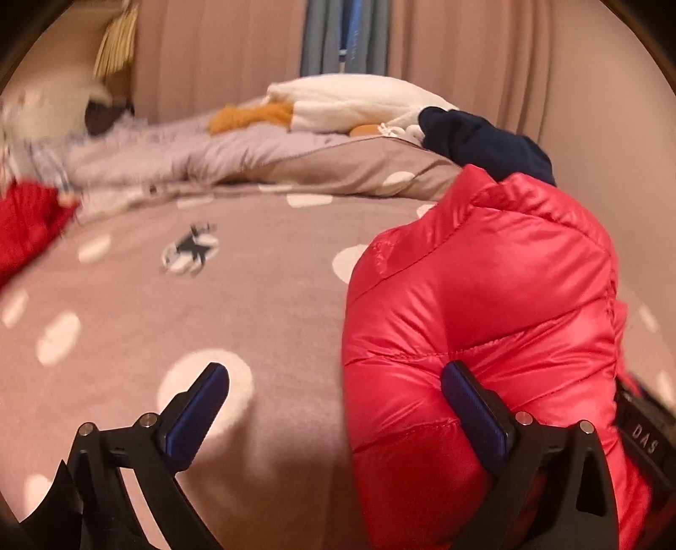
Q: how far apart the white fleece at (x=351, y=102) and the point at (x=208, y=105)
[cm] Digits only.
A: 94.8
Q: how far apart the dotted pillow at (x=359, y=169) and the dotted bedspread at (x=254, y=305)
[cm] Digits only.
A: 27.1
Q: how far apart the point at (x=175, y=184) and the point at (x=260, y=310)
[cm] Digits only.
A: 39.0
Q: how far apart the point at (x=494, y=141) and the point at (x=236, y=480)
[cm] Digits only.
A: 60.7
Q: how far apart the point at (x=519, y=432) and the point at (x=328, y=505)
[cm] Digits only.
A: 10.3
Q: Is the separation between the white fleece at (x=351, y=102) and the camera under 71 centimetres? Yes or no?
A: Yes
